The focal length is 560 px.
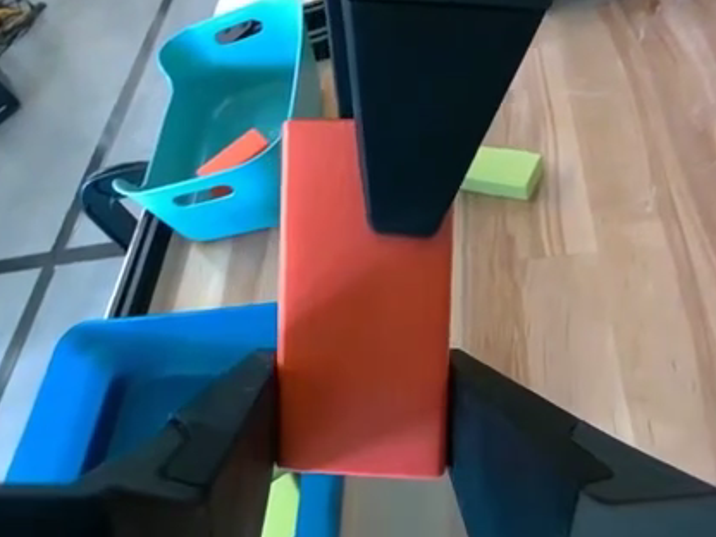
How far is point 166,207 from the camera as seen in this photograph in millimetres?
398

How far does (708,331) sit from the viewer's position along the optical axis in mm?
291

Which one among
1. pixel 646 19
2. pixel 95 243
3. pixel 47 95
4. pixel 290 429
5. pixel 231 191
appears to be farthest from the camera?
pixel 47 95

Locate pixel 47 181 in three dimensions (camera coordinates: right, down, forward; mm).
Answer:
(-1339, -375, 2297)

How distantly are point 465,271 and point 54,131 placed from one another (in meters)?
2.720

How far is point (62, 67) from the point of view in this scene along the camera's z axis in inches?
114.51

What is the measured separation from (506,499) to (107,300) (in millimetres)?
1876

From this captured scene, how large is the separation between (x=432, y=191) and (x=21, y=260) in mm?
2350

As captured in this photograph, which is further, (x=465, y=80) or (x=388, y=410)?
(x=388, y=410)

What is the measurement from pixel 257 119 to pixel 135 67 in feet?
8.029

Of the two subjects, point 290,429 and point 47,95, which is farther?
point 47,95

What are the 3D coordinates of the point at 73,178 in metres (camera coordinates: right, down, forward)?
(-1.193, -0.379, 2.244)

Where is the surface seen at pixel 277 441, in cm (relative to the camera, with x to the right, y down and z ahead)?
(-1.4, 3.0, 9.5)

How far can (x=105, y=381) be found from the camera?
0.372 metres

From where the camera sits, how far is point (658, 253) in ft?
1.058

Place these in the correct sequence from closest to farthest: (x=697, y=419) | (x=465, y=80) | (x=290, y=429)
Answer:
(x=465, y=80), (x=290, y=429), (x=697, y=419)

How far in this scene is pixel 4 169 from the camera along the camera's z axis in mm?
2499

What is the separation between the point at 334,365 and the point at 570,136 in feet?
1.132

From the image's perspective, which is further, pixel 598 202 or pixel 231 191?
pixel 231 191

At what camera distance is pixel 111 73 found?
8.738ft

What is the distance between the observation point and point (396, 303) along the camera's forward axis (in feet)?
0.312

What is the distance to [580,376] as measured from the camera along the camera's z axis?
0.978ft

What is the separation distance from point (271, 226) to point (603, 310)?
9.26 inches
